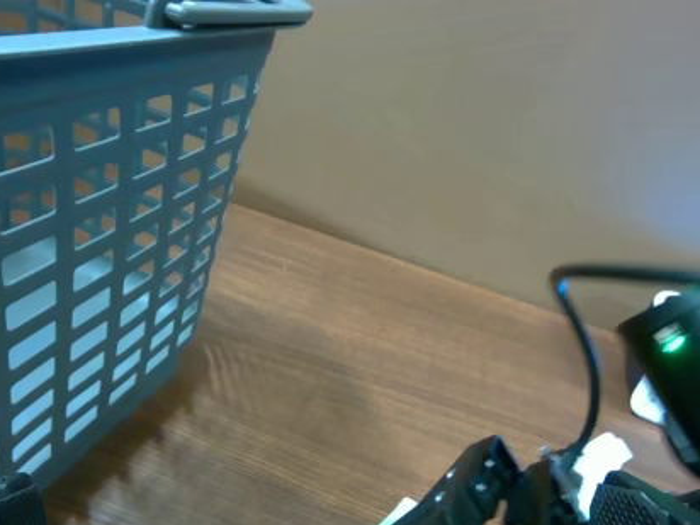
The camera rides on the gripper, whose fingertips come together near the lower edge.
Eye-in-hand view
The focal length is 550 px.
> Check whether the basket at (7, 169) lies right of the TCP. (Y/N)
N
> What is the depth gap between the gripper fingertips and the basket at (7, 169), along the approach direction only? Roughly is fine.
13 cm
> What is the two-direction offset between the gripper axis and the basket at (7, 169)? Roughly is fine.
11 cm to the left, 3 cm up
